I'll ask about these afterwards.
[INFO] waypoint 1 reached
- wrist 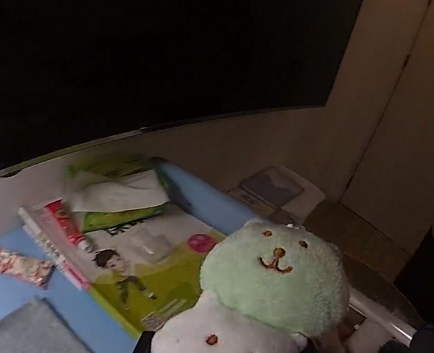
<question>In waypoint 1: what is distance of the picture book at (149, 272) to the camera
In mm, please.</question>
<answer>384</answer>
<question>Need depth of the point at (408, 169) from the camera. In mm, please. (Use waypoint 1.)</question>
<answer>1946</answer>
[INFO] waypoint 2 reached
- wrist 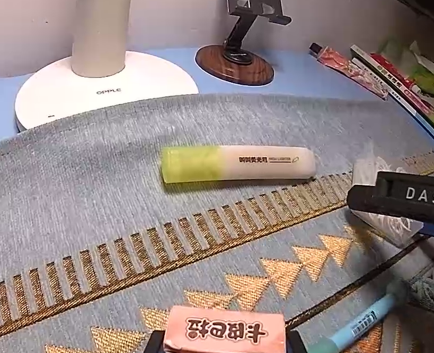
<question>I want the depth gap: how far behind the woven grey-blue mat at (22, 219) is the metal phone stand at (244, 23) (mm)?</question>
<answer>174</answer>
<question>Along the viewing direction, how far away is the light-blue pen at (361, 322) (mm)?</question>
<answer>168</answer>
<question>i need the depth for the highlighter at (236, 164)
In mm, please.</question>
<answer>220</answer>
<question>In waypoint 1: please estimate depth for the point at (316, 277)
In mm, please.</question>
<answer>107</answer>
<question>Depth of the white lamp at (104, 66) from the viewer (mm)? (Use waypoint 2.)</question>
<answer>266</answer>
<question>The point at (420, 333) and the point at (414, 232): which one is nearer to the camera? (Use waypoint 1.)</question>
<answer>point at (420, 333)</answer>
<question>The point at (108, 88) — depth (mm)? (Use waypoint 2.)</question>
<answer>260</answer>
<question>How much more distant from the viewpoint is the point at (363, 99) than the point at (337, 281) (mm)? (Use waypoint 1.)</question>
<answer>1547</answer>
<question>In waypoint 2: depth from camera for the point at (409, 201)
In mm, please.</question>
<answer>152</answer>
